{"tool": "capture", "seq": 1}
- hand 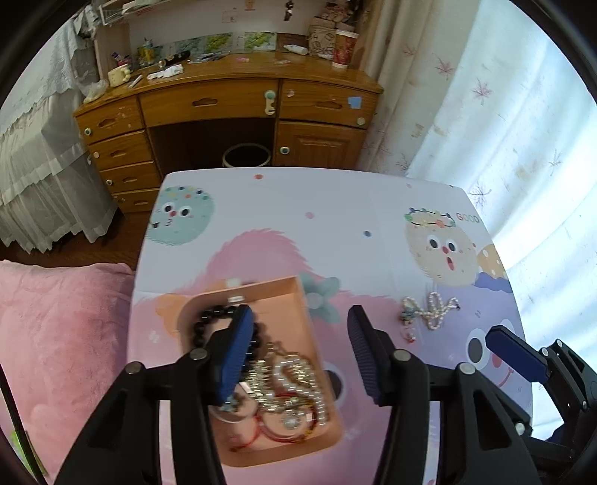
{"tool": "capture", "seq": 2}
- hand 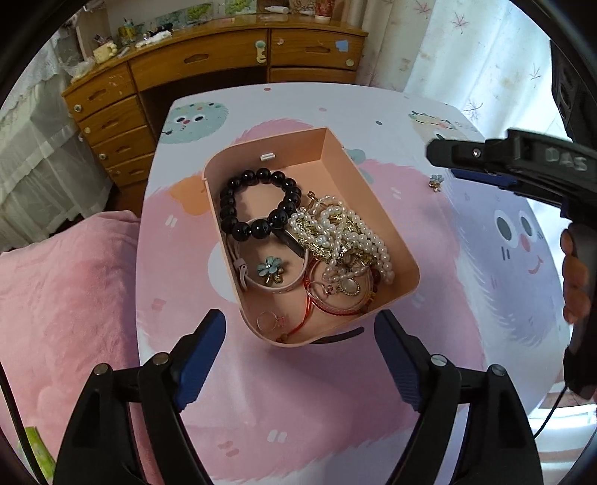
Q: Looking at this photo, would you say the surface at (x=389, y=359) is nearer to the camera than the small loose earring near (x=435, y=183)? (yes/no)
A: Yes
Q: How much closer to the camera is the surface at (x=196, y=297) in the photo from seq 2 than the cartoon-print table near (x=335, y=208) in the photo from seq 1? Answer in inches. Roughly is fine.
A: 7 inches
